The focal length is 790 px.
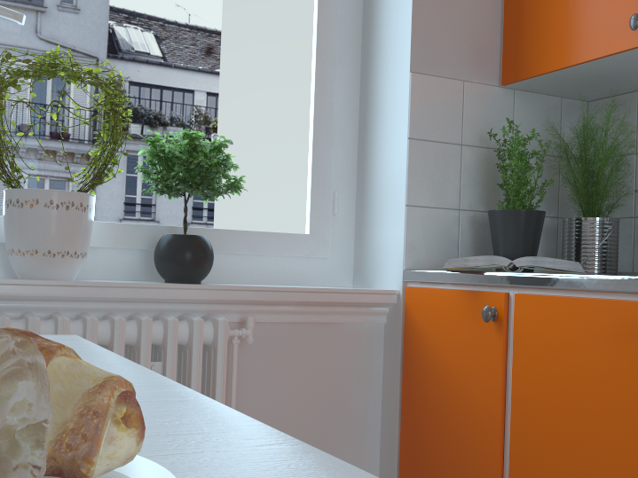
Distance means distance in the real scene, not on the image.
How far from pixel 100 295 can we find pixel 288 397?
60 centimetres

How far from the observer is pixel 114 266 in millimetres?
2080

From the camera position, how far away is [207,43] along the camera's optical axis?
220cm

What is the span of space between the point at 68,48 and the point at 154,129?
1.00 feet

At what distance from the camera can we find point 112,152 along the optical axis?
1931 mm

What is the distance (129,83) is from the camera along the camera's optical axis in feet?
6.88

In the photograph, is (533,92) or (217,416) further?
(533,92)

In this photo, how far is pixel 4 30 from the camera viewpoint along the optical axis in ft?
6.38

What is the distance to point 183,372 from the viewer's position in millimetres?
1917

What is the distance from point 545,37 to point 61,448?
7.11 feet

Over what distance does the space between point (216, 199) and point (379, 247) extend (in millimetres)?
512

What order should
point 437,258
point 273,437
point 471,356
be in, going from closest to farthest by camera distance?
point 273,437 → point 471,356 → point 437,258

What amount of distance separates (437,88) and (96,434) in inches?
82.9

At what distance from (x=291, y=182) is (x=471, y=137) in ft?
1.76

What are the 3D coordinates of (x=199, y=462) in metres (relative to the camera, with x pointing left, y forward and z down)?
(0.05, 0.31, 0.09)

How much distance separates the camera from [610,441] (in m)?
1.55

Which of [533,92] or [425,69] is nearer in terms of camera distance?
[425,69]

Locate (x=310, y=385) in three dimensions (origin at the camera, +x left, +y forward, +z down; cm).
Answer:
(2, 215, 40)

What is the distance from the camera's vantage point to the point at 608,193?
7.52ft

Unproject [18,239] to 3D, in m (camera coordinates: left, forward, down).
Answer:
(0.69, 1.77, 0.00)

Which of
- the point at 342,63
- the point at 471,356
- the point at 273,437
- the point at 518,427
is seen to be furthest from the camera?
the point at 342,63

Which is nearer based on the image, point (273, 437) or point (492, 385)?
point (273, 437)

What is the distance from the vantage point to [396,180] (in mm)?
2253
